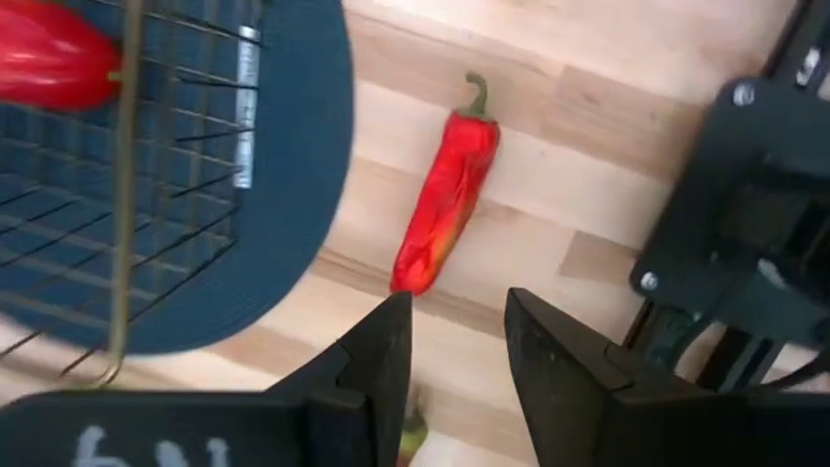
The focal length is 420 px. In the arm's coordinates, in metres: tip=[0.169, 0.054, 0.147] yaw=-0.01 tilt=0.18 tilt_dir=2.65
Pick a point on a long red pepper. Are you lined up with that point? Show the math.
Long red pepper: pixel (446, 192)
Going straight down, the gripper lands at: (478, 203)
Offset right in the picture ≈ -0.017 m
Offset up in the picture ≈ 0.009 m
Picture right, in the arm's axes = (cos(yaw), sin(yaw)) = (cos(-0.01), sin(-0.01)) = (1.000, -0.010)
Picture up, in the arm's axes = (-sin(yaw), cos(yaw)) = (0.010, 1.000)
Move = offset right · picture right + offset up · picture up = -0.017 · (1.000, -0.010) + 0.009 · (0.010, 1.000) = (-0.017, 0.009) m
New position = tip + move = (0.169, 0.054) + (-0.017, 0.009) = (0.152, 0.063) m
Distance to move = √((-0.017)² + 0.009²) = 0.019 m
Lined up (within 0.02 m)? 0.019 < 0.02, so yes
